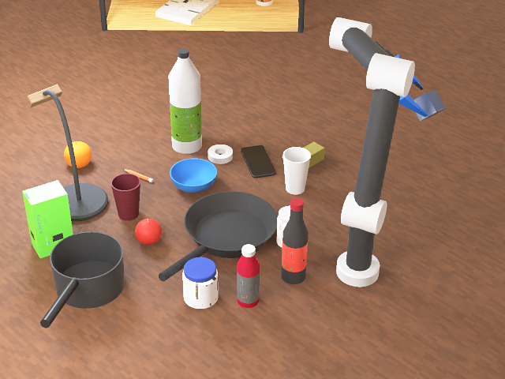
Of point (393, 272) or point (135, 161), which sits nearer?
point (393, 272)

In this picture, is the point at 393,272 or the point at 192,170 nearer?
the point at 393,272

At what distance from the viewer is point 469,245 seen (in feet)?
7.757

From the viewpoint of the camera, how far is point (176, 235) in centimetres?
238.3

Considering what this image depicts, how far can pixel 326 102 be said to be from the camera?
9.525ft

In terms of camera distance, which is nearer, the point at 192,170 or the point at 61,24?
the point at 192,170

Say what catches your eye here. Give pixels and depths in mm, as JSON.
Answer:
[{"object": "cup", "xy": [296, 169], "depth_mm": 2463}, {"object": "phone", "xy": [258, 161], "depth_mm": 2633}]

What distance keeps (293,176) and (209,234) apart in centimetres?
28.5

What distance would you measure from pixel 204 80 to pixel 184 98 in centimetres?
45.5

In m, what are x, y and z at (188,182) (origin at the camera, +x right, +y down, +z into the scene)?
(-0.178, -0.019, 2.556)

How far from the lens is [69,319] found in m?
2.142

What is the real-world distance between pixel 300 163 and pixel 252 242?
0.255m

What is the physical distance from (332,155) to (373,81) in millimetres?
669

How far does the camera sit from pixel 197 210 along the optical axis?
242.3cm

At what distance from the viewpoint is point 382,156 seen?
2080mm

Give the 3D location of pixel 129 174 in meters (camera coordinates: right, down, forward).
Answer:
(-0.320, -0.038, 2.413)

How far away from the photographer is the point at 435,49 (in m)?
3.182

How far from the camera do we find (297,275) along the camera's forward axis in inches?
87.68
